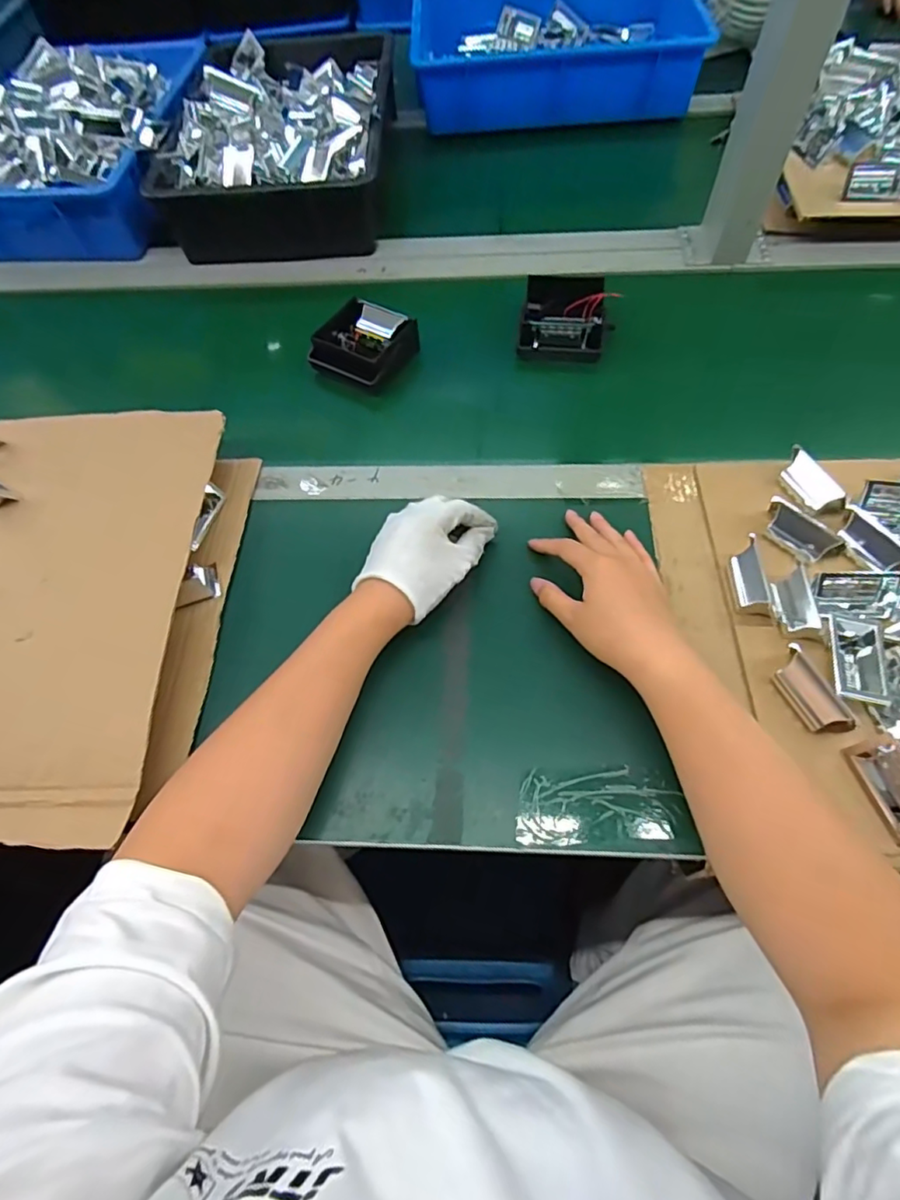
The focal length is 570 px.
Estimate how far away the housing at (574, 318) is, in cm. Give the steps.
Edges: (519, 327), (609, 327)
Actual size ≈ 9.8 cm
Size in pixels = 609 - 519 = 90 px
Distance = focal length × actual size / size in pixels = 570 × 9.8 / 90 = 62.1 cm
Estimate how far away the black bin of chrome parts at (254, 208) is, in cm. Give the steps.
Edges: (145, 173), (382, 173)
Actual size ≈ 32.0 cm
Size in pixels = 382 - 145 = 237 px
Distance = focal length × actual size / size in pixels = 570 × 32.0 / 237 = 77.0 cm
